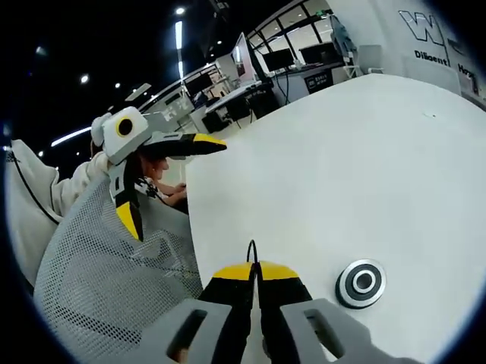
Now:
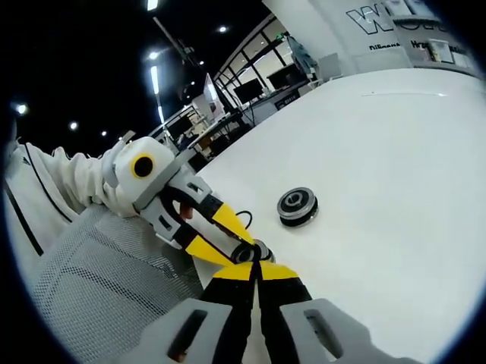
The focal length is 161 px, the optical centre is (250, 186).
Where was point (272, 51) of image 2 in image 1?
[309, 25]
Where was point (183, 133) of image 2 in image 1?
[201, 91]
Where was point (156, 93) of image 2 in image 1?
[179, 48]
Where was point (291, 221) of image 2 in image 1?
[348, 305]
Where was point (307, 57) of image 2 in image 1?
[347, 40]
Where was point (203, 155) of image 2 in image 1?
[218, 114]
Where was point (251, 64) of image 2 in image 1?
[284, 34]
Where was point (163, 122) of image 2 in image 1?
[182, 77]
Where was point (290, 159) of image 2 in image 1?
[349, 184]
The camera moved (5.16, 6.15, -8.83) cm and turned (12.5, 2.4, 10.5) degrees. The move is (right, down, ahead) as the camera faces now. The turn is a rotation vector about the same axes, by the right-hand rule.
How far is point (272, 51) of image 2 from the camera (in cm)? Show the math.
In image 1: (309, 25)
Lens distortion: too large to triangulate
Depth ≈ 278.2 cm
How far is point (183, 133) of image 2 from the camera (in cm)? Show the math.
In image 1: (201, 91)
Lens distortion: too large to triangulate
Depth ≈ 357.0 cm
